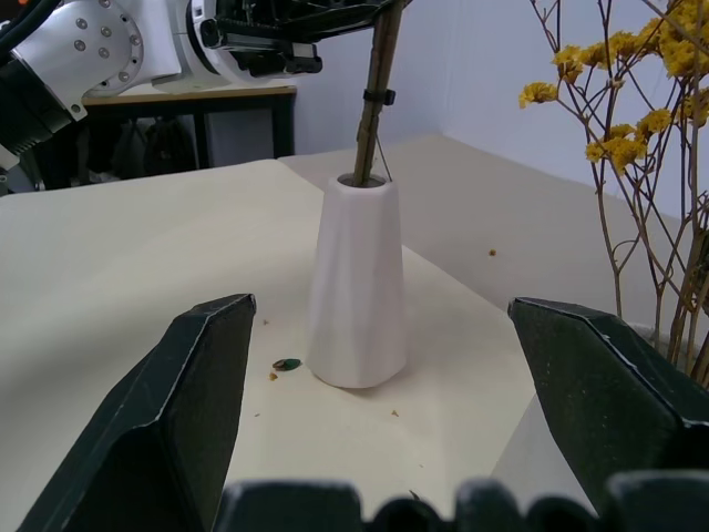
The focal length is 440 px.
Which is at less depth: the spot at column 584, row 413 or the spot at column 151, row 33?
spot at column 584, row 413

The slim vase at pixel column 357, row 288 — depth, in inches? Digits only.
11.5

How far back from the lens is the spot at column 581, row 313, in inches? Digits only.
3.2

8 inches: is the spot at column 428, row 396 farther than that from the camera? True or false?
true

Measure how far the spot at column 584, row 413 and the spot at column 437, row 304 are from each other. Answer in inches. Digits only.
14.5

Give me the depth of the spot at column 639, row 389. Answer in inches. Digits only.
2.5

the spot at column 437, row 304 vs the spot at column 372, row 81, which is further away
spot at column 437, row 304

